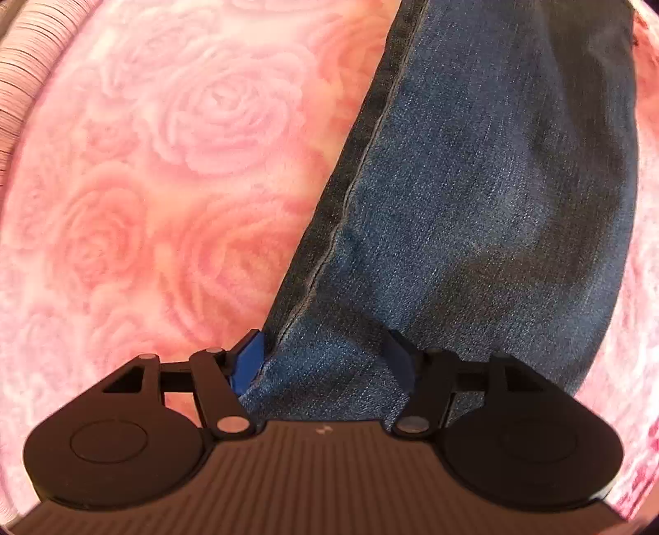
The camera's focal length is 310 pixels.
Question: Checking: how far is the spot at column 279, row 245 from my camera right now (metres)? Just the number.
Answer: 0.165

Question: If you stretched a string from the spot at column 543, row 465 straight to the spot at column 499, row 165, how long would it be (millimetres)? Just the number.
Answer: 133

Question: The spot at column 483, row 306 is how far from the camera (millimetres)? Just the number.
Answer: 132

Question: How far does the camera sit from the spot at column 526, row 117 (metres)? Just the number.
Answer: 0.126

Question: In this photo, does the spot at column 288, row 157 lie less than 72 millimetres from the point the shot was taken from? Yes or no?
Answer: No.

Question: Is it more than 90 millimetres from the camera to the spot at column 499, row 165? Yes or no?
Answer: Yes.

